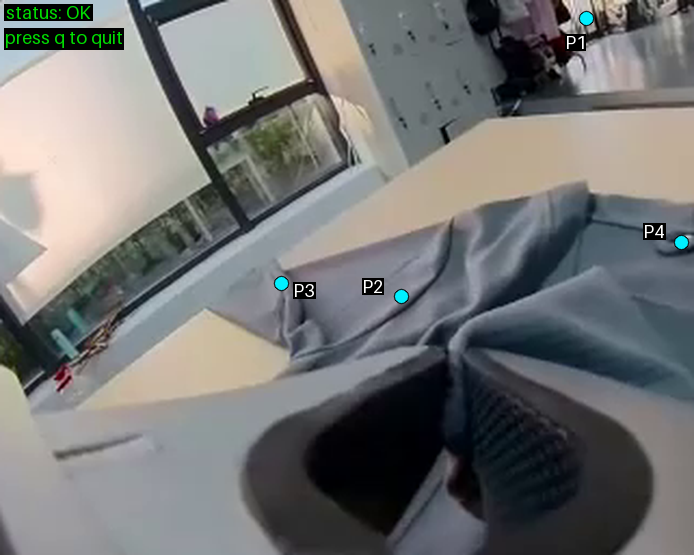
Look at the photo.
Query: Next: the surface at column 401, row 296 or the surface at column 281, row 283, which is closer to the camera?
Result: the surface at column 401, row 296
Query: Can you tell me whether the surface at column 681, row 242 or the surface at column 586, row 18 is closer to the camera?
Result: the surface at column 681, row 242
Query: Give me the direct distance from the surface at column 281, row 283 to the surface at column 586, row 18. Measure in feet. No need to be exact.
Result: about 18 feet
